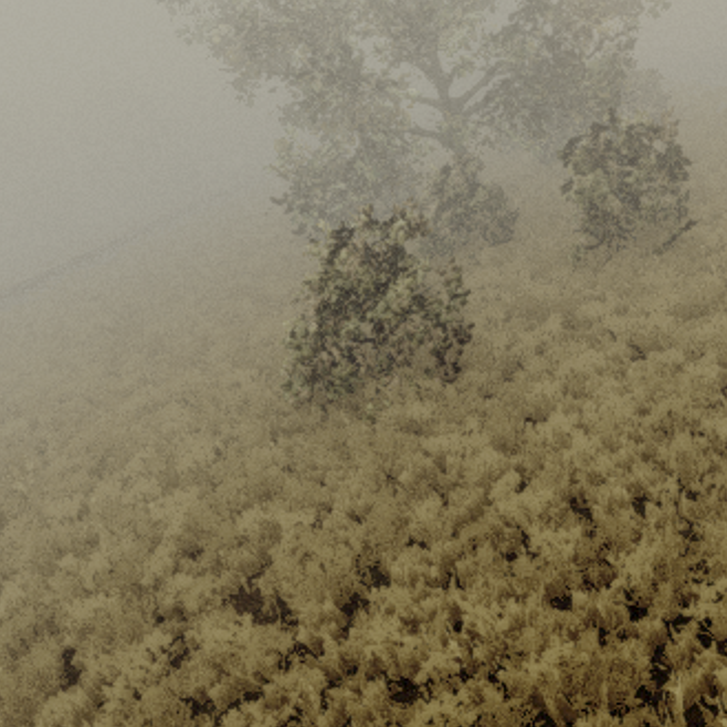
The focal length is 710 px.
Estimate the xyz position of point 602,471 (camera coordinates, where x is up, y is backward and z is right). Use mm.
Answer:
(-1282, -8071, 2836)

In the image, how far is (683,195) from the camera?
575 inches

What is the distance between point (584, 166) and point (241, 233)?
2527 cm

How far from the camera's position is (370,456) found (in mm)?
9803

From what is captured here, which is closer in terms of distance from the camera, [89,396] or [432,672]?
[432,672]

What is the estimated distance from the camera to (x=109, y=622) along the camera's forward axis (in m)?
8.76

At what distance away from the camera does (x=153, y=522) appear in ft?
36.2

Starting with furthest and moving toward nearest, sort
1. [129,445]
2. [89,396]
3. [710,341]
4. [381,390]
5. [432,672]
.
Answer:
[89,396], [129,445], [381,390], [710,341], [432,672]

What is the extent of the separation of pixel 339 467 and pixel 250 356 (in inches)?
258

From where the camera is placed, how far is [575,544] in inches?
283

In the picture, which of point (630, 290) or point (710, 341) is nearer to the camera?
point (710, 341)

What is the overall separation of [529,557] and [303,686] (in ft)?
7.98

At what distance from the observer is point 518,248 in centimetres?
1775

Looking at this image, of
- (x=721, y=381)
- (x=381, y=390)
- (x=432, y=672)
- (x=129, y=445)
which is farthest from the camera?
(x=129, y=445)

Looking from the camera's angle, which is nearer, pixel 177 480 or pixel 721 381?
pixel 721 381

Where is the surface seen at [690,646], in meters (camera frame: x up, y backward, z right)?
(-2.36, -5.61, 2.72)

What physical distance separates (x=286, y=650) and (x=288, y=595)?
97 centimetres

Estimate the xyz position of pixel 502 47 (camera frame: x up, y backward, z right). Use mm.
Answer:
(8694, -18636, 3837)

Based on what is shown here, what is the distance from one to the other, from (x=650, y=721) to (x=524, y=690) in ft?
3.30

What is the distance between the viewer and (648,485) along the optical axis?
757 centimetres

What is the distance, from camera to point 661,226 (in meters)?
15.0
